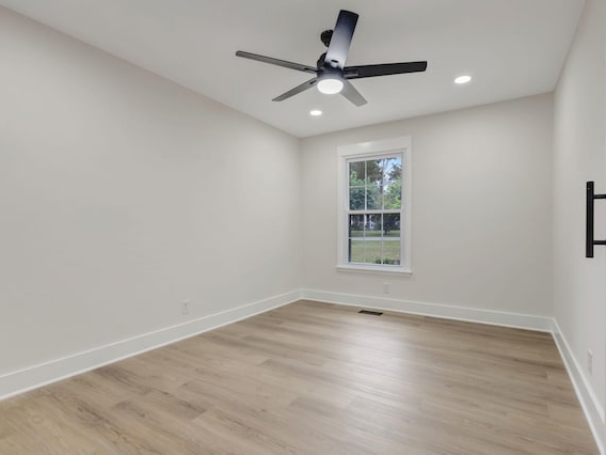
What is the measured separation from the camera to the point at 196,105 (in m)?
3.50

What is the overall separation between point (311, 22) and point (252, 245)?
2.72 m

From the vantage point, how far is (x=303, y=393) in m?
2.18

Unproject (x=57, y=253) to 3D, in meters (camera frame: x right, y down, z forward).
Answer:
(-1.87, 0.20, 2.46)

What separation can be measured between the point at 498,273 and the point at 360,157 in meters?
2.39

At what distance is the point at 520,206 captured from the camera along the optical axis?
11.5 feet

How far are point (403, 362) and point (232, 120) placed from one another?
330 cm

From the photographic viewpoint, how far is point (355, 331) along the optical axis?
3452 millimetres

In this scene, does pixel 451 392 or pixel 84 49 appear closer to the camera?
pixel 451 392

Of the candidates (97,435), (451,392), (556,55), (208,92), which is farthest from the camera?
(208,92)

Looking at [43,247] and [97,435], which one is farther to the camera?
[43,247]

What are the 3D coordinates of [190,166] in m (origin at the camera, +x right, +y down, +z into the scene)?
(-1.21, -0.66, 3.44)

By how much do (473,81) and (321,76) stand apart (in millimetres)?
1835

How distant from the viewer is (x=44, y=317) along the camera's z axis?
2403 millimetres

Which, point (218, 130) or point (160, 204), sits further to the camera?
point (218, 130)

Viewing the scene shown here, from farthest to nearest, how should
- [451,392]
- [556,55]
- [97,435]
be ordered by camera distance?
1. [556,55]
2. [451,392]
3. [97,435]

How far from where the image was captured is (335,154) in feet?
15.8

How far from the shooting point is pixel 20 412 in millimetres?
2032

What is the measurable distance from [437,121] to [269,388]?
12.0ft

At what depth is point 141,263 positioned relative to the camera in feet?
9.88

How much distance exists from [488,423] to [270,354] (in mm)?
1769

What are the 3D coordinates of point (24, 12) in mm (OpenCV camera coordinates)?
(-1944, -1502, 2269)

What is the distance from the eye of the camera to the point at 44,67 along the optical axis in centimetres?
241
